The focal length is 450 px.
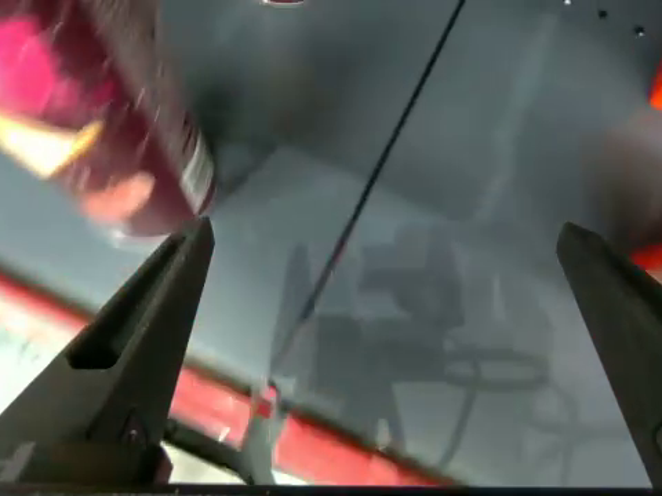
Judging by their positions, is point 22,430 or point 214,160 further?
point 214,160

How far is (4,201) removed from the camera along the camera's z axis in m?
0.247

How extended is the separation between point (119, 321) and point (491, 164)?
0.237 m

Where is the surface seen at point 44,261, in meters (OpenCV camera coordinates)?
(-0.147, 0.007, 0.237)

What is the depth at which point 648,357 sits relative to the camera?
8.0 cm

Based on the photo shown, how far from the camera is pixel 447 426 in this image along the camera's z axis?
0.216m

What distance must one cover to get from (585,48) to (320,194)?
0.214 m

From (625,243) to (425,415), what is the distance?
15.9 centimetres

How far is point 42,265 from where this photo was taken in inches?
9.30

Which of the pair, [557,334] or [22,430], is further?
[557,334]

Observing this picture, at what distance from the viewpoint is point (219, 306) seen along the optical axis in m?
0.231

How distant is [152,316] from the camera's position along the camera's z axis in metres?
0.086

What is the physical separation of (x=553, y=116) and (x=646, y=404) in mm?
247

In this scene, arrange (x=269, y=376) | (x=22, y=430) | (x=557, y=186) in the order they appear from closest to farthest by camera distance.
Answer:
(x=22, y=430) → (x=269, y=376) → (x=557, y=186)

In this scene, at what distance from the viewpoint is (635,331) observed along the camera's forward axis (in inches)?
3.31

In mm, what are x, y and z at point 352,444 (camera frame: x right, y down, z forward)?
(10, 94, 212)

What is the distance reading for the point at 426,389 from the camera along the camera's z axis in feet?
0.726

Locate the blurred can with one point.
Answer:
[69,110]
